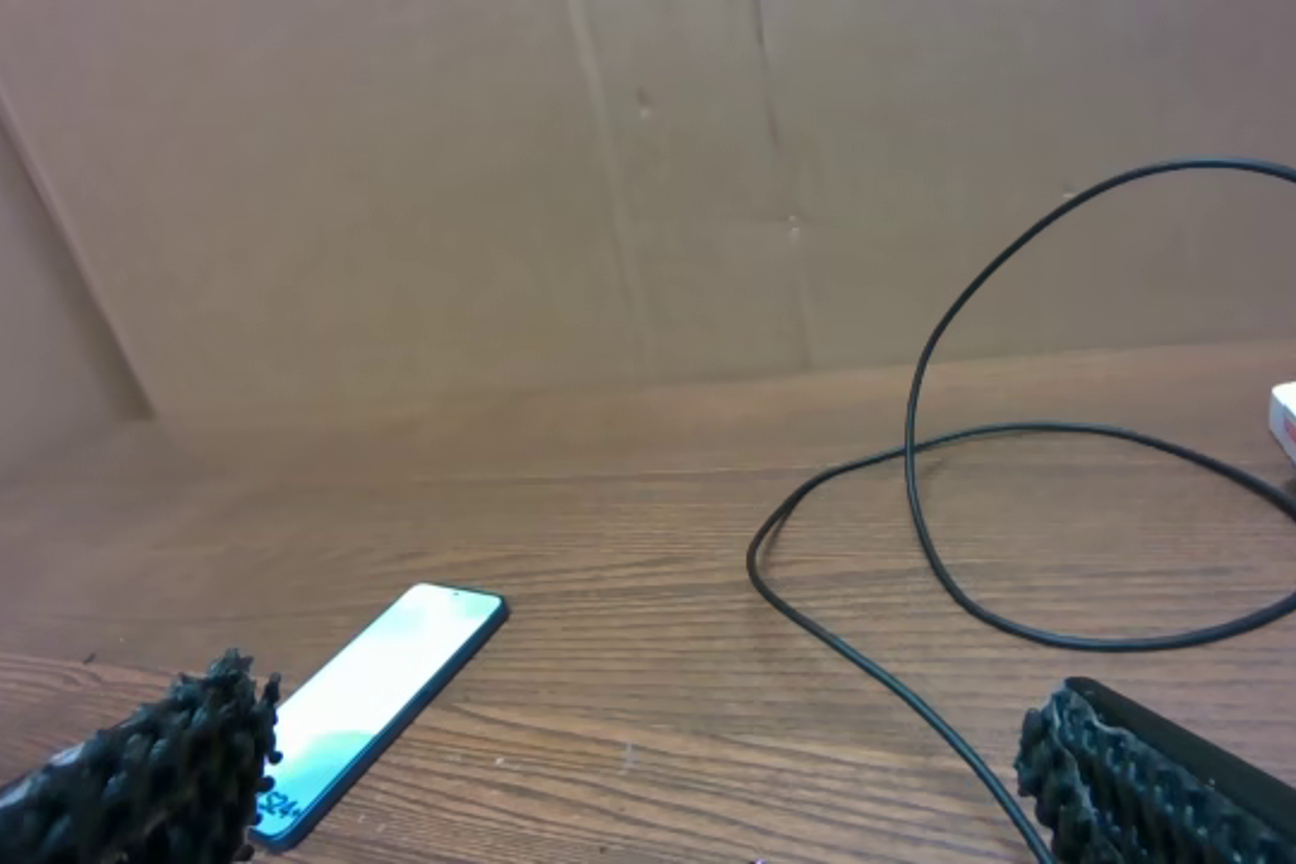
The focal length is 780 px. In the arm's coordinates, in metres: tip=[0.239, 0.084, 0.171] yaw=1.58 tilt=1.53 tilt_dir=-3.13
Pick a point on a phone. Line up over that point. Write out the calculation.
Phone: at (349, 711)
Where the gripper would land: below the image
Error right in the image ≈ -0.202 m
Error up in the image ≈ 0.208 m
Image right, in the arm's axes = (cos(yaw), sin(yaw)) = (cos(1.58), sin(1.58)) = (-0.009, 1.000)
Image up, in the arm's axes = (-sin(yaw), cos(yaw)) = (-1.000, -0.009)
Move = error right × image right + error up × image up = -0.202 × (-0.009, 1.000) + 0.208 × (-1.000, -0.009) = (-0.206, -0.204) m
Target = tip + move = (0.239, 0.084) + (-0.206, -0.204) = (0.033, -0.120) m
Length of the move = √((-0.206)² + (-0.204)²) = 0.290 m
Lined up before the move (within 0.02 m)? 0.290 ≥ 0.02, so no
